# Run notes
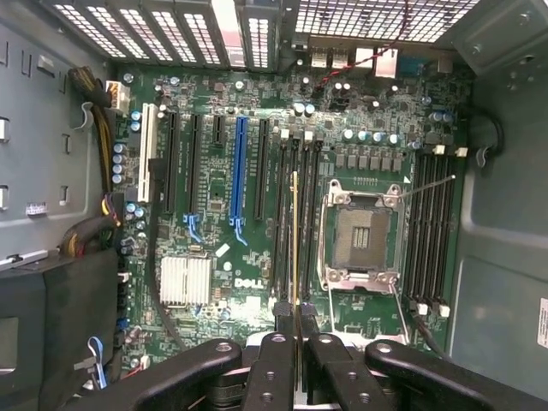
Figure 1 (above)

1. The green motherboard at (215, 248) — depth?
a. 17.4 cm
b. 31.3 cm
b.
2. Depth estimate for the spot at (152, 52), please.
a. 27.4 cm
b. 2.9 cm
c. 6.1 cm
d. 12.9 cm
a.
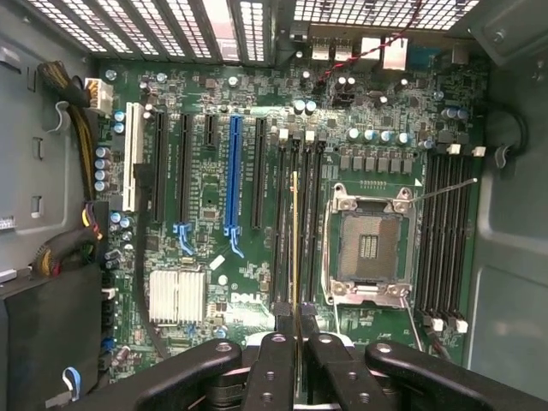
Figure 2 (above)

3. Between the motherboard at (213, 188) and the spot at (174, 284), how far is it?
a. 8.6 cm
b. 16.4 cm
a.
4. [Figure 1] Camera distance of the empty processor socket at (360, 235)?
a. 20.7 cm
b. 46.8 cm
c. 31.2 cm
c.
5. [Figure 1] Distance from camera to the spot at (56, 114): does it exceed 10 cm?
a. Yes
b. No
a.
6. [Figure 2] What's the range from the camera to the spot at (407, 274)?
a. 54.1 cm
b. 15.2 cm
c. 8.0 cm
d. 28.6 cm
d.
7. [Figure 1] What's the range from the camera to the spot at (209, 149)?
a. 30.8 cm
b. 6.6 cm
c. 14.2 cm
a.
